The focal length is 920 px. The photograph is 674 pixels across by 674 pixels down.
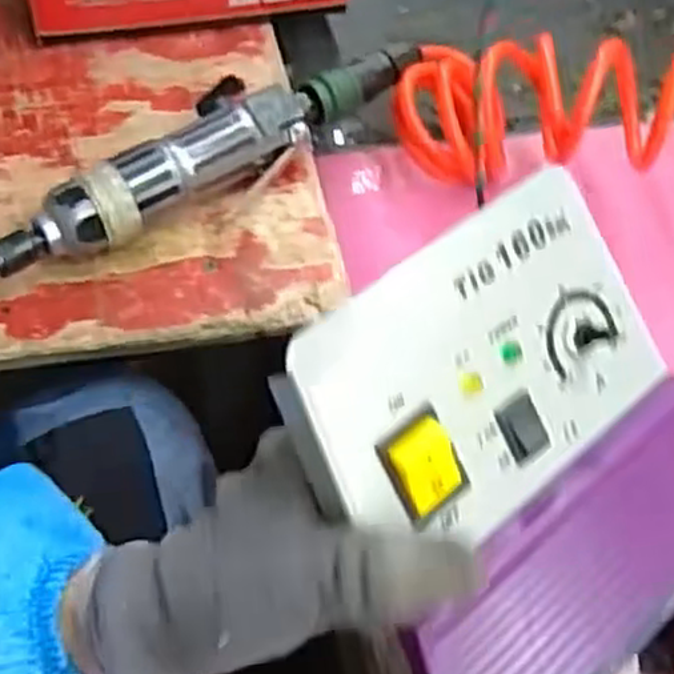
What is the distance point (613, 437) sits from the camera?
334 millimetres

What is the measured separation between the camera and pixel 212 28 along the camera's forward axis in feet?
1.91

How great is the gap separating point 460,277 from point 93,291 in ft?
0.77

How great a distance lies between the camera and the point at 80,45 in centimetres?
56.1

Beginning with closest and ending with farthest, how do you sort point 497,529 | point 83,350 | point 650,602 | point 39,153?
1. point 497,529
2. point 650,602
3. point 83,350
4. point 39,153

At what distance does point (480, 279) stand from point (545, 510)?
8.2 centimetres

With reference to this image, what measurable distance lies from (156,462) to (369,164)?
218 millimetres

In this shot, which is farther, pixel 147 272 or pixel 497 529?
pixel 147 272

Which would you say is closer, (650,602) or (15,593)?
(15,593)

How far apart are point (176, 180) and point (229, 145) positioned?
3.6 centimetres

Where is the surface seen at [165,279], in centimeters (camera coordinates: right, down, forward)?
(-8.9, -3.0, 47.7)

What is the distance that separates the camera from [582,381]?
0.33m

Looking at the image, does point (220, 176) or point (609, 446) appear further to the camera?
point (220, 176)

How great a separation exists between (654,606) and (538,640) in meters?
0.06

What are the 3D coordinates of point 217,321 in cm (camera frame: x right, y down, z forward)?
(-6.1, -0.8, 46.8)

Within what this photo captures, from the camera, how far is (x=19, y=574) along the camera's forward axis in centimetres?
32.1

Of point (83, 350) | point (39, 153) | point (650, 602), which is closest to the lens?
point (650, 602)

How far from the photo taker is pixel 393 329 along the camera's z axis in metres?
0.29

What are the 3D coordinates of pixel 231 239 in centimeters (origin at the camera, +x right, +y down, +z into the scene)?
(-5.7, -5.2, 49.4)

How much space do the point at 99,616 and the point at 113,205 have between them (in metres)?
0.22

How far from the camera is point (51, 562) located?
0.34 meters

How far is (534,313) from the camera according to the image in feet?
1.04

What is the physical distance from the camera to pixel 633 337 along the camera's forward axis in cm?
34.2
